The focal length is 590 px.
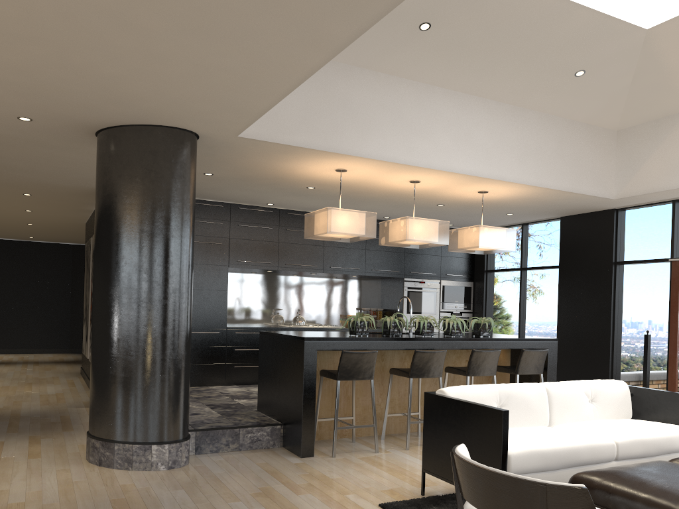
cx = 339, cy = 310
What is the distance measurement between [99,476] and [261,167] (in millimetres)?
3258

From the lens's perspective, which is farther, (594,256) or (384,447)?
(594,256)

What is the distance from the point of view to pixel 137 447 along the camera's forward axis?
4.62 meters

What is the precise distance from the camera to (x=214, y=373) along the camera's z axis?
7.95 m

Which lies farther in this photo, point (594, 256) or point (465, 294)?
point (465, 294)

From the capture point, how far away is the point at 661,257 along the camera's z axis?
710 cm

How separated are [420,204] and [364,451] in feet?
11.9

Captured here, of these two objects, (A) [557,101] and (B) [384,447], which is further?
(A) [557,101]

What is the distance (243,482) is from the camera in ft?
14.4

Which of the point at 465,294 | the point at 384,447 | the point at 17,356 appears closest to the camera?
the point at 384,447

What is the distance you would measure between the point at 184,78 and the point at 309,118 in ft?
5.54

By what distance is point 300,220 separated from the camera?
27.9 ft

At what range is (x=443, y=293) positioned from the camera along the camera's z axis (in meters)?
9.70

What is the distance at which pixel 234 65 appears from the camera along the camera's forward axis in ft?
11.2

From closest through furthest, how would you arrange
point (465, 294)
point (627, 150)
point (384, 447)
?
1. point (384, 447)
2. point (627, 150)
3. point (465, 294)

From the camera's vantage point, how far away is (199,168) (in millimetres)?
6063

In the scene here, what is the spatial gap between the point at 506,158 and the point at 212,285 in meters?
4.09

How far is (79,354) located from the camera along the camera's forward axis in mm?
14506

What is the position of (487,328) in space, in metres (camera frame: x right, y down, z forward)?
(1.60, 0.19, 6.35)

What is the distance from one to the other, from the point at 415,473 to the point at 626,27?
434 cm

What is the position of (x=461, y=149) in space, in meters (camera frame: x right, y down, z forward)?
(1.23, -1.63, 5.93)

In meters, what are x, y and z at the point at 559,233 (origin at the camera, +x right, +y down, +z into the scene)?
(3.19, -1.12, 8.51)

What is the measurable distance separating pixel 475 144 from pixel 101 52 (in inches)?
152
